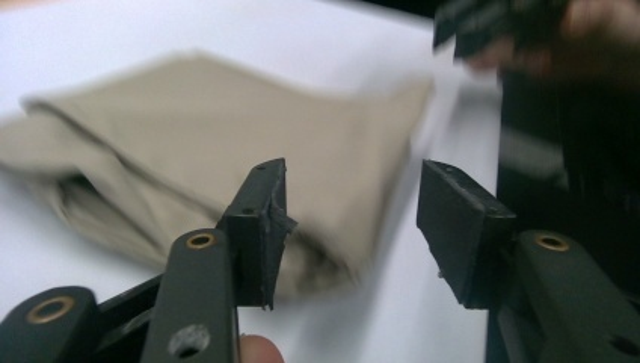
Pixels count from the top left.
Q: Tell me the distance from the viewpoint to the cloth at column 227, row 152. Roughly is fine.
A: 224 millimeters.
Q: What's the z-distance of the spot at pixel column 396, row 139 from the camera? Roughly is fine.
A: 251 millimeters.
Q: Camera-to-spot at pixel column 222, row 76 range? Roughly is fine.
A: 298 millimeters.
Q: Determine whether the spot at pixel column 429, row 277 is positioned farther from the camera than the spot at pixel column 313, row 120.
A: No.
